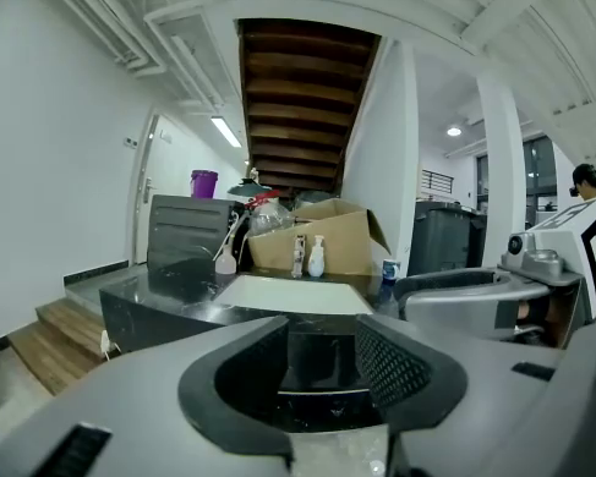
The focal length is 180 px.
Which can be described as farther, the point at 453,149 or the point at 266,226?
the point at 453,149

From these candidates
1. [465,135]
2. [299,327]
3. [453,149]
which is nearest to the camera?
[299,327]

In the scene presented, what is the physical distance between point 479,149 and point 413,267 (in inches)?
136.61

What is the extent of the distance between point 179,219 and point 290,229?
660 mm

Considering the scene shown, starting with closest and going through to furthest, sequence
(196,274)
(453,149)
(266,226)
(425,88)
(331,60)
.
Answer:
(196,274), (266,226), (331,60), (425,88), (453,149)

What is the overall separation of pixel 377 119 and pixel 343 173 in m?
1.20

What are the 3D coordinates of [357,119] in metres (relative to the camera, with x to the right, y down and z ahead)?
(0.678, -1.406, 1.831)

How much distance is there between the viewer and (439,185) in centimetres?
331.5

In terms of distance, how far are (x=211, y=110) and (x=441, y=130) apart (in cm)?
402.8

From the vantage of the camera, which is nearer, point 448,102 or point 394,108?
point 394,108

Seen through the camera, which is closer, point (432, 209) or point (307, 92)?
point (432, 209)

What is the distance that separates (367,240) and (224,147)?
4853 mm

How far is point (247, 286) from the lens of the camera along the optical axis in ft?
1.99

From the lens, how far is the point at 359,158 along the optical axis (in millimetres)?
1951

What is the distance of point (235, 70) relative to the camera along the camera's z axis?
1633mm

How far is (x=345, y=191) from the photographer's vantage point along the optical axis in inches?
97.83

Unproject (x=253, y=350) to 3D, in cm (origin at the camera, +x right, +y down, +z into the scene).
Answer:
(-2.4, 5.9, 9.1)

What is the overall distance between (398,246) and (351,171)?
150.8 cm

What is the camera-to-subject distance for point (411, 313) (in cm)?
10.2

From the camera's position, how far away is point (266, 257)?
2.874 ft

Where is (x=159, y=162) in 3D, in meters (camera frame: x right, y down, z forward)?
(-2.103, -1.089, 2.344)

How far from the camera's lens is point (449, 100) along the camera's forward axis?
1.66m

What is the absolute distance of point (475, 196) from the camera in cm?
303.3
